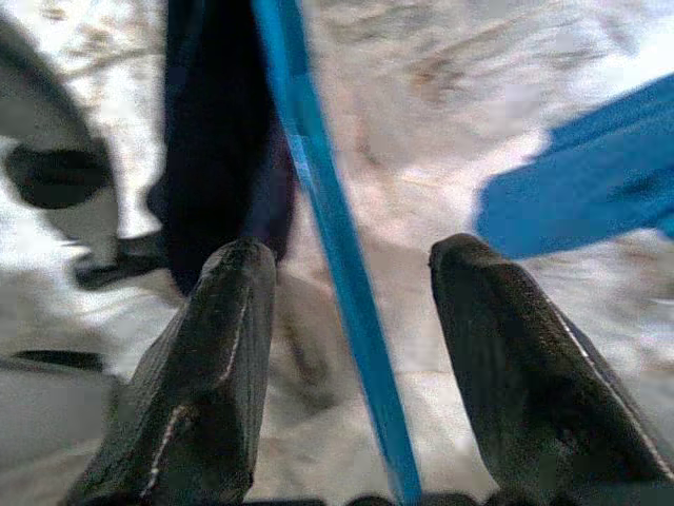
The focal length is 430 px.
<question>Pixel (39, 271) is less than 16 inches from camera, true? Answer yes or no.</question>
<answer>no</answer>
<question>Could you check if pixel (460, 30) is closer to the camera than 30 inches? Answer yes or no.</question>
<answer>no</answer>
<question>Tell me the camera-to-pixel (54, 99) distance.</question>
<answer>15.2 inches</answer>
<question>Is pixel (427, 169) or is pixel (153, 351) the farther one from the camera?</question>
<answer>pixel (427, 169)</answer>
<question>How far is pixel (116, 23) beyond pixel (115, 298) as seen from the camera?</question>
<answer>8.2 inches</answer>
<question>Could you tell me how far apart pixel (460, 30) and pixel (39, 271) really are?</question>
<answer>44.6 inches</answer>
